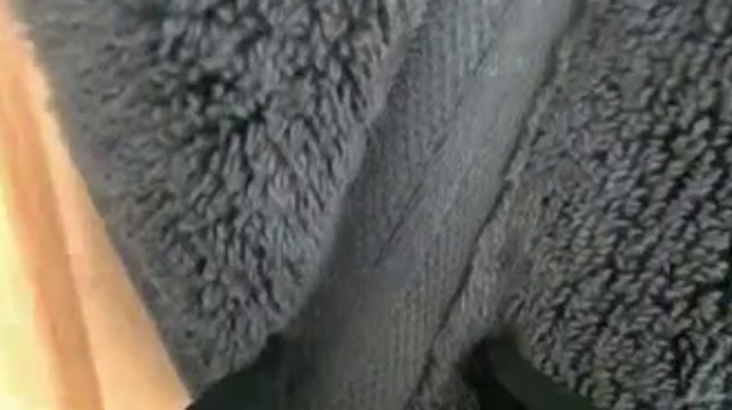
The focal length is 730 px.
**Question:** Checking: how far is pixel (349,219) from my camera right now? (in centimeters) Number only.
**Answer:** 9.9

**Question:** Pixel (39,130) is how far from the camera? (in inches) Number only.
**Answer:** 3.3

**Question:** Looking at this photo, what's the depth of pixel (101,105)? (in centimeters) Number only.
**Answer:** 8.7

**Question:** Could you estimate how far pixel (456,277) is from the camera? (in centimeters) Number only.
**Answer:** 10.4

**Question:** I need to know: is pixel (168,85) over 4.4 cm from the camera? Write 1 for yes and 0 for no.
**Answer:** 1

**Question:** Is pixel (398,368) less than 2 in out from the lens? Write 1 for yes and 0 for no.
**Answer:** 0

